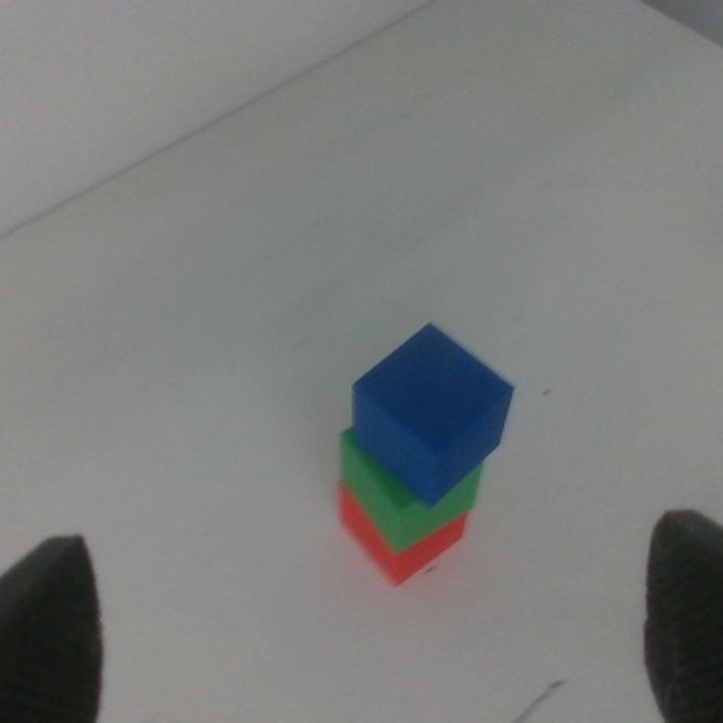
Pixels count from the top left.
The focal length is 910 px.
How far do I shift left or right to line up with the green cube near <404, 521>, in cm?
right: 2.2 centimetres

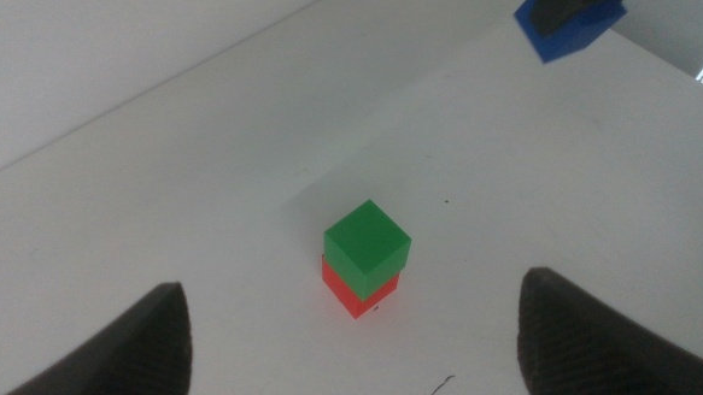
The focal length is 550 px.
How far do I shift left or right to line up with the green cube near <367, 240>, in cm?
right: 1.6 centimetres

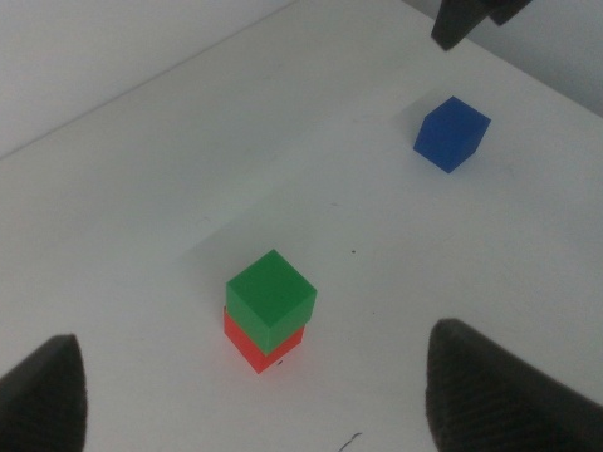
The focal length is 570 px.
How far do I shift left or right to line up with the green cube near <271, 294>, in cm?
right: 1.8 centimetres

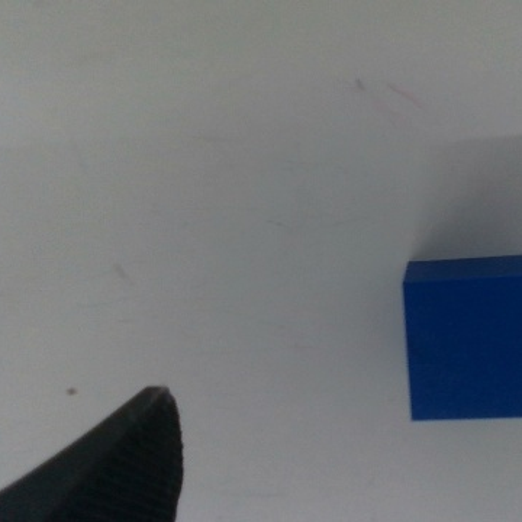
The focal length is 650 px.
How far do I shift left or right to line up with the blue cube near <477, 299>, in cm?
right: 3.7 centimetres

